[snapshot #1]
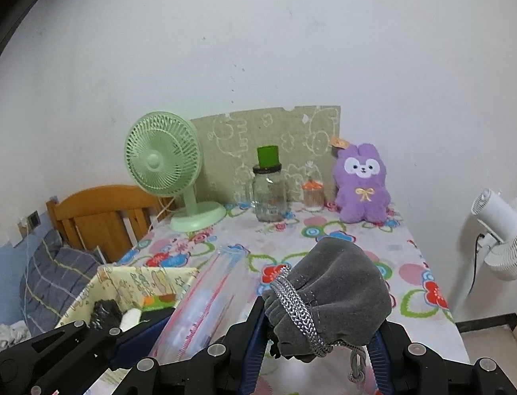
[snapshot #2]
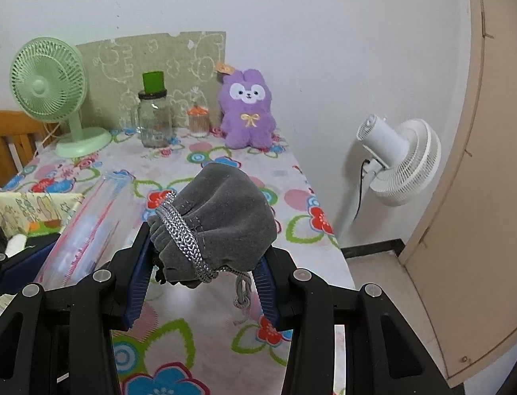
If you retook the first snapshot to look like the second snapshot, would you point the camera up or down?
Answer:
down
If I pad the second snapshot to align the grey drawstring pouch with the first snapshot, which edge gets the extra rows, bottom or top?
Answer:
top
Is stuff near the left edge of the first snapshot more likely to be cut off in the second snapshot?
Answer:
yes
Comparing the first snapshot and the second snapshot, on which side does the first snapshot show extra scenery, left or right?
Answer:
left
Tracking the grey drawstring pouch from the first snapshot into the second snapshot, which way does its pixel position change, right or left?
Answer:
left
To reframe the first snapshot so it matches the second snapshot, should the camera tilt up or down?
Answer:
down
